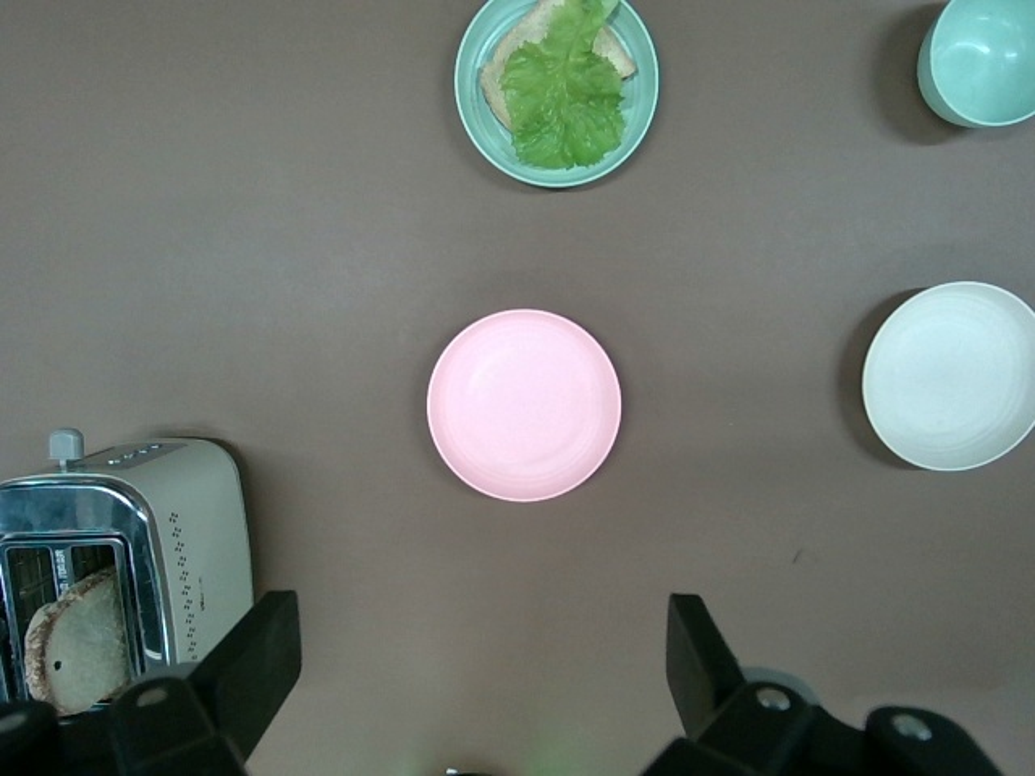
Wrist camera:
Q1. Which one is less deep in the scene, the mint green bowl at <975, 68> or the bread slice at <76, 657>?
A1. The bread slice.

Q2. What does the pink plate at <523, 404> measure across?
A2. 20.1 cm.

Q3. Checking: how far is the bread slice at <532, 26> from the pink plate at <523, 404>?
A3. 37.1 cm.

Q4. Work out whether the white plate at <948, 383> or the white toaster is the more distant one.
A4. The white plate.

